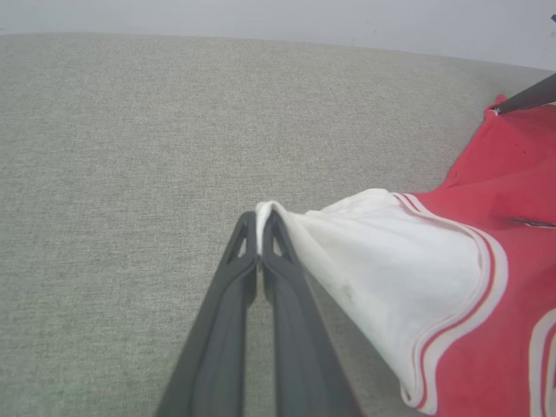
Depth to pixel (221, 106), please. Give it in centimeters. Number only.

25.2

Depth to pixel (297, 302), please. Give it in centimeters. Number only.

6.7

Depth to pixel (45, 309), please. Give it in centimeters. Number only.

14.5

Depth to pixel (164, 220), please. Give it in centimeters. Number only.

18.1

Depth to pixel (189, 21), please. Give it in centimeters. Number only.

47.1

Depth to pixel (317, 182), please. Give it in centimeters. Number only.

21.7

